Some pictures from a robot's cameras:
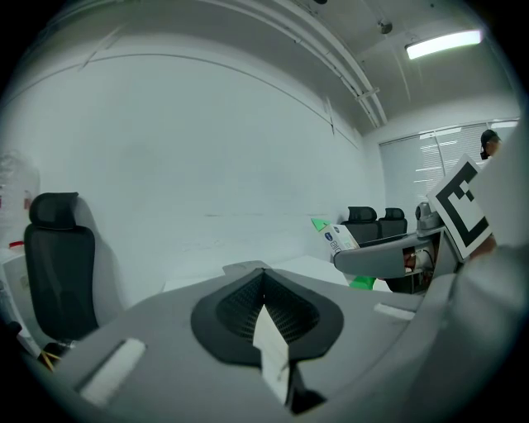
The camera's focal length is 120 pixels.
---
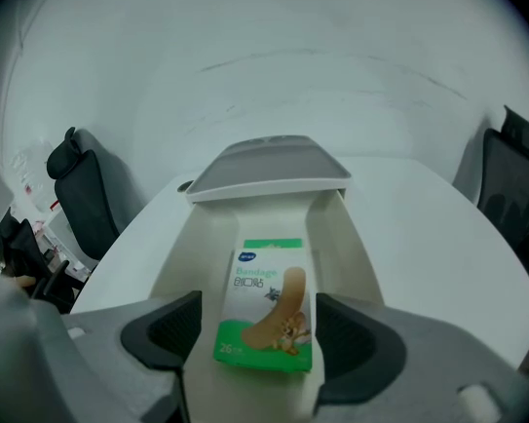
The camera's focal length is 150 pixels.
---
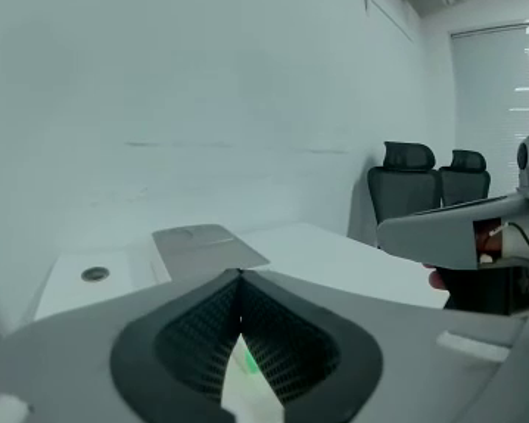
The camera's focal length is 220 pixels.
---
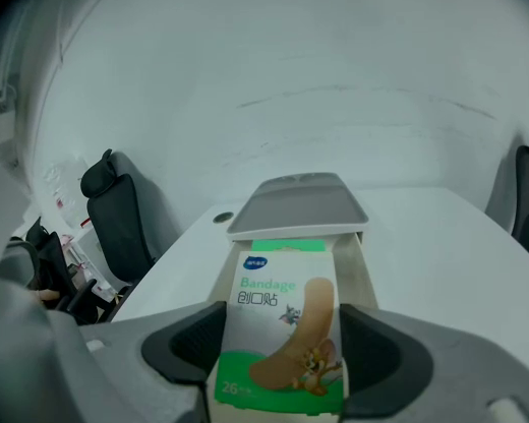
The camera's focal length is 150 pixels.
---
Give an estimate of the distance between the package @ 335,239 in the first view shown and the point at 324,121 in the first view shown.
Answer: 64.5 inches
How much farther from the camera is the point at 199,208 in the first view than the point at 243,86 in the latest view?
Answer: 6.1 inches
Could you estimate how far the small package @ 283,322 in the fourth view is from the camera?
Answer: 2.9 inches
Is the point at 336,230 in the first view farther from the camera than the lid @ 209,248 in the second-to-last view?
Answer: No
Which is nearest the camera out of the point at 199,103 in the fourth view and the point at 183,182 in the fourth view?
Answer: The point at 199,103 in the fourth view
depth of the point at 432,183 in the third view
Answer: 47.9 inches
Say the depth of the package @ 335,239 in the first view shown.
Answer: 5.7 inches
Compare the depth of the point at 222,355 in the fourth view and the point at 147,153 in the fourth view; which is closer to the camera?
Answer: The point at 222,355 in the fourth view
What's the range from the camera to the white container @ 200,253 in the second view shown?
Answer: 6.2 inches
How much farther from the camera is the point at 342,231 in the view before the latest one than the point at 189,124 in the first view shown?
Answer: 29.0 inches
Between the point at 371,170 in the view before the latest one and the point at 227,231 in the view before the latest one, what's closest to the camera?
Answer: The point at 227,231 in the view before the latest one
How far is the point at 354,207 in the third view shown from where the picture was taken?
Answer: 50.7 inches
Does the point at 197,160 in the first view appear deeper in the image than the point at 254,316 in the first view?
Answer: Yes
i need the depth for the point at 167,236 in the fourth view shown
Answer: 31.0 inches
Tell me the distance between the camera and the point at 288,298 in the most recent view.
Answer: 3.3 inches
